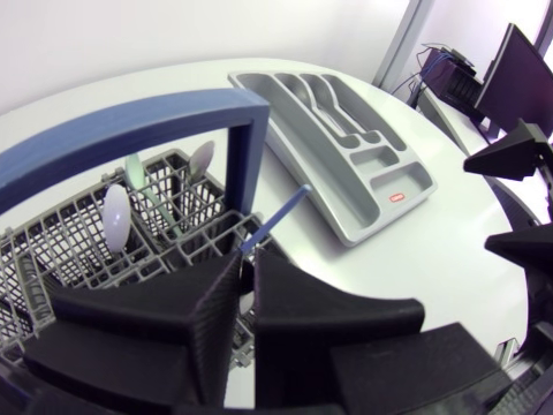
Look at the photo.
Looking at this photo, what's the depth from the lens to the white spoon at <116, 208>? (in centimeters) 11.3 cm.
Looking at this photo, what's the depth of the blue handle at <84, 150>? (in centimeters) 5.2 cm.
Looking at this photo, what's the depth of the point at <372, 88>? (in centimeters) 74.3 cm.
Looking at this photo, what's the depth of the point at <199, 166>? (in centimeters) 16.6 cm.
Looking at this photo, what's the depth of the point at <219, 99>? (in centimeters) 9.1 cm.
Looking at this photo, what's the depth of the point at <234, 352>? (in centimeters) 11.9 cm.
